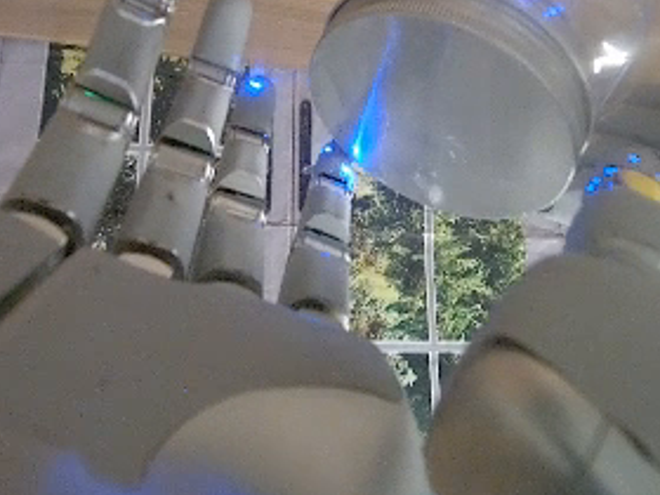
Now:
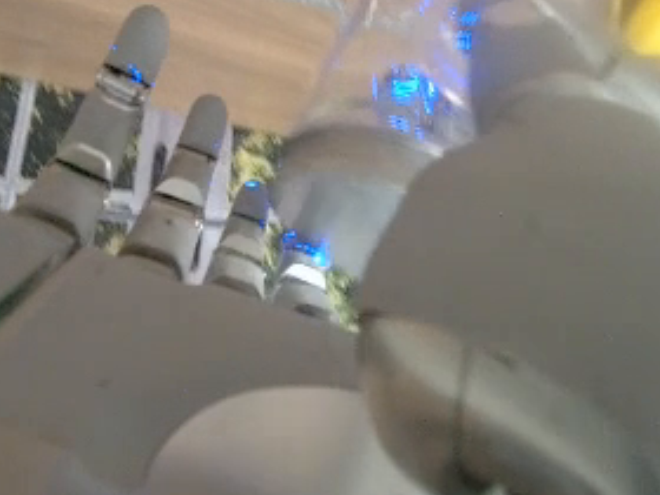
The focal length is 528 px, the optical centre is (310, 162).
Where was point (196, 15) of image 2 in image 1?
out of view
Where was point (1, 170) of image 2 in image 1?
[133, 137]
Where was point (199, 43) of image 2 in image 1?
out of view
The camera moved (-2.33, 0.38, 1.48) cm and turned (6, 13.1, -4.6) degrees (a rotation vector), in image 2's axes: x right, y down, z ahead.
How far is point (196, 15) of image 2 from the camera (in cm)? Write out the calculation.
In image 1: out of view, so can't triangulate
Estimated depth: about 47.2 cm
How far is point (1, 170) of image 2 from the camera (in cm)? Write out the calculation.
In image 1: (133, 137)
Lens distortion: small
Corrected for the turn = (133, 137) rotated by (-6, -13.1, 4.6) degrees = (-14, 172)
Shift in x = -14 - 1 = -15 px
Pixels from centre = -14 - 310 = -324 px
Depth = (focal length * move right - pixels from centre * move ahead) / shift = (528 * (-2.33) - (-324) * 1.48) / (-15) = (-1230.24 - (-479.52)) / (-15) = -750.72 / (-15) = 50.0 cm
